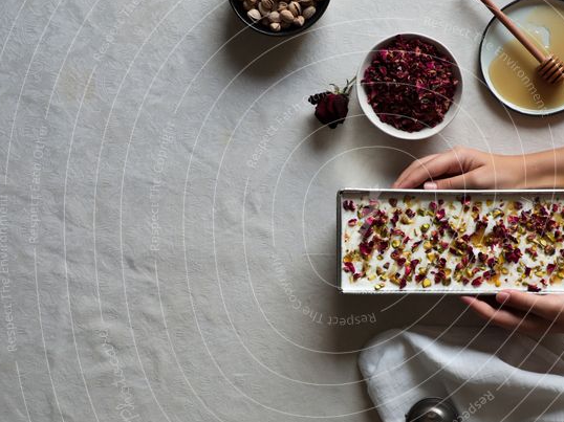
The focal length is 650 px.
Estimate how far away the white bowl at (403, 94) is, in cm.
81.6
